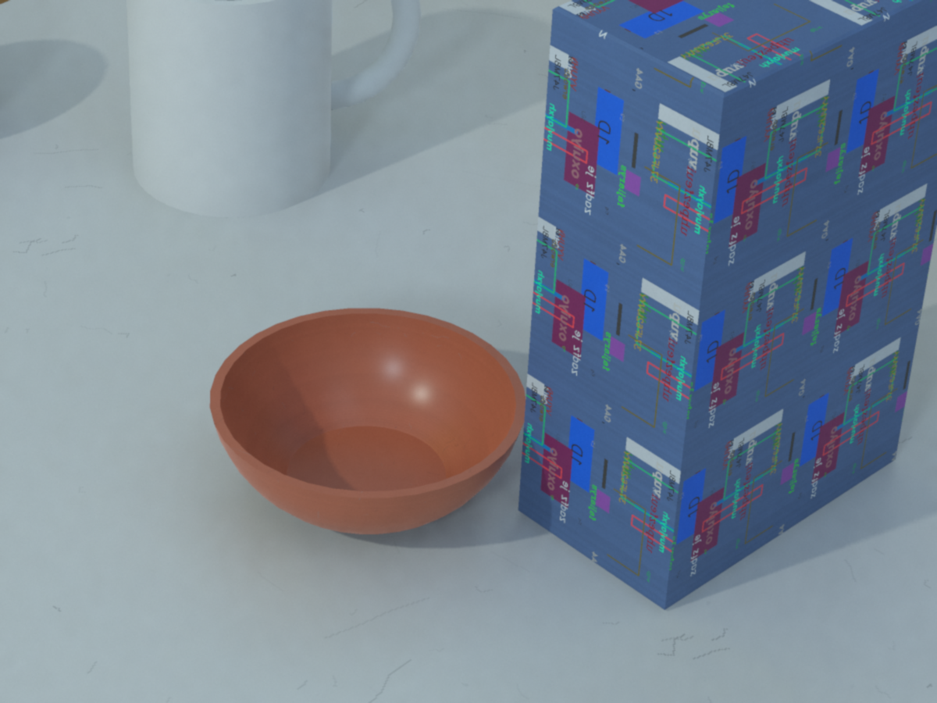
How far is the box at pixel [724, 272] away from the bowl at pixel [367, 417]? around 6.2 in
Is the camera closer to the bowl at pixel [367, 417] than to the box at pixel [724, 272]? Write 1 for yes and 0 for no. 0
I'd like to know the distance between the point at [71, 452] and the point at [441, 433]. around 4.4 in
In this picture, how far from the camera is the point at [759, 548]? around 29.5 in
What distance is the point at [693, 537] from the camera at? around 28.2 in
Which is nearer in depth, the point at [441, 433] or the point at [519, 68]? the point at [441, 433]
